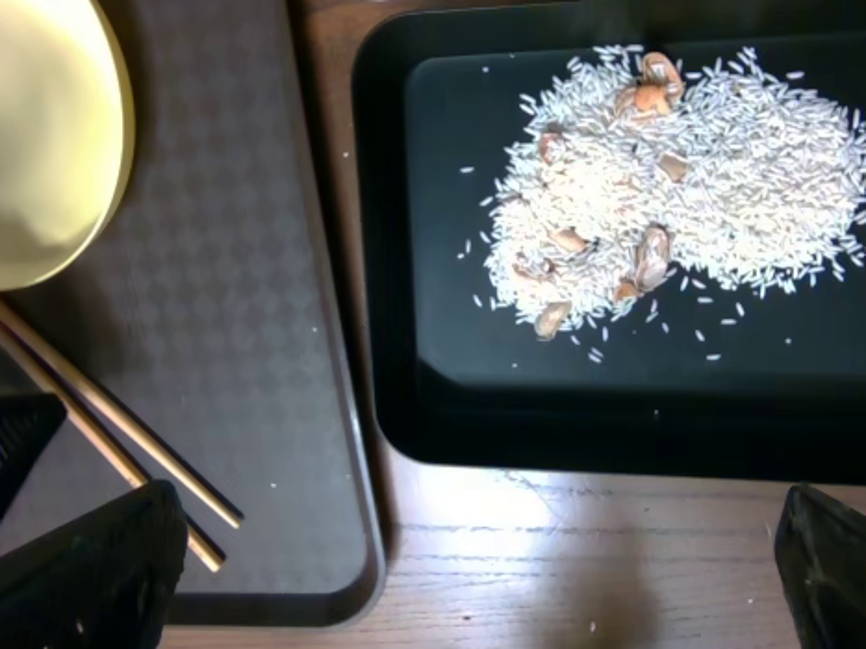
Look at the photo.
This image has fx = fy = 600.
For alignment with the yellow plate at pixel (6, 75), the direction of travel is left.
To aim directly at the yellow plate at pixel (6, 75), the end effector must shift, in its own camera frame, up.
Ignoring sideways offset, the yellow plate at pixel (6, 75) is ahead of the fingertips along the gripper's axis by ten inches.
